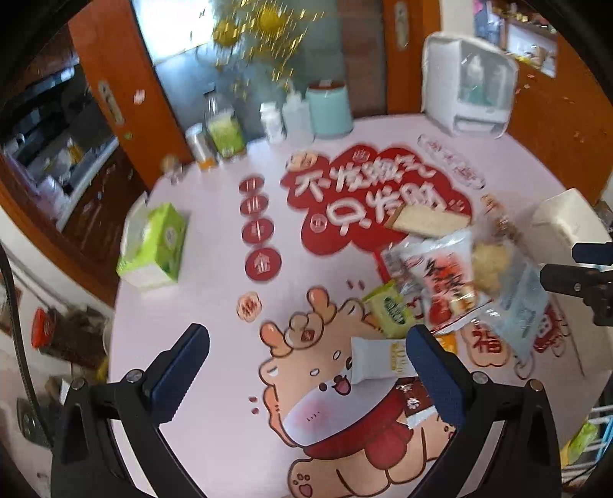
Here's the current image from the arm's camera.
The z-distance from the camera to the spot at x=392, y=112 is 58.5 centimeters.
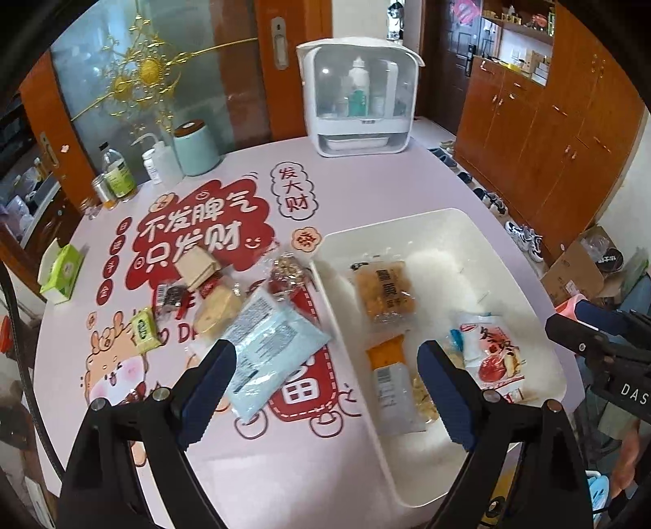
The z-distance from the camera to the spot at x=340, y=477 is 22.0 centimeters.
